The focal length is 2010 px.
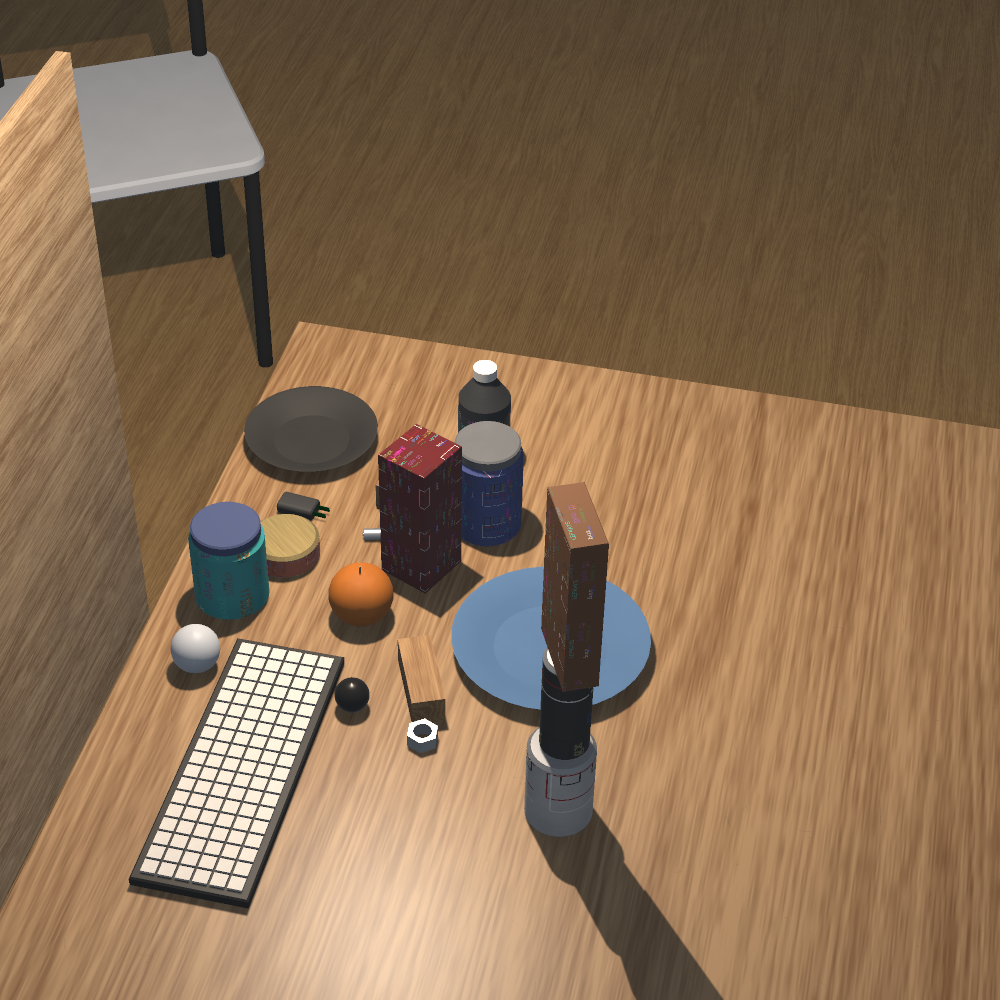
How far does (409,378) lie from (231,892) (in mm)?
886

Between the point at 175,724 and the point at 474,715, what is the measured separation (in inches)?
13.28

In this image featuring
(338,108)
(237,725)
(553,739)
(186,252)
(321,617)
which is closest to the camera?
(553,739)

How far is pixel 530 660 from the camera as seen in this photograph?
7.684 feet

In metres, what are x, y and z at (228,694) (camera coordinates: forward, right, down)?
(2.277, -0.308, 0.220)

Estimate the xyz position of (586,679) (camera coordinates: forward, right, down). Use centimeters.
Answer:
(197.6, 8.5, 17.6)

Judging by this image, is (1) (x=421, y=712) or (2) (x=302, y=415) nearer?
(1) (x=421, y=712)

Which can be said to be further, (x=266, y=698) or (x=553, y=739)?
(x=266, y=698)

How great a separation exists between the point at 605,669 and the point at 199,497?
139.5 cm

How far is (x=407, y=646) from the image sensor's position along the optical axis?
7.581 feet

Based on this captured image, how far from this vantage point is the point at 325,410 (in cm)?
267.0

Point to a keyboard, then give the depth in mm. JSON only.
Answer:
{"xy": [238, 774], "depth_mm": 2190}

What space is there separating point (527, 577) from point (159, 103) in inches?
63.46

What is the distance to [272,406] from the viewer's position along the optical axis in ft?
8.724

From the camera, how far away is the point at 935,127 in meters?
4.510

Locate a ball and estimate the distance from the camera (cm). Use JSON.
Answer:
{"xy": [195, 648], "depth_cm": 228.6}

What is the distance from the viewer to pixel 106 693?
3.182 m

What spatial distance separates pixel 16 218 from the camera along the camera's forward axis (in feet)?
8.367

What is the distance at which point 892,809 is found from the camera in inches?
86.25
